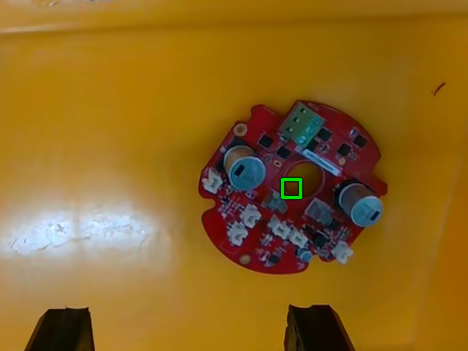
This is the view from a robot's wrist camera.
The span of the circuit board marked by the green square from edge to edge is 87 millimeters.
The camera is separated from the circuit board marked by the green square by 212 millimeters.
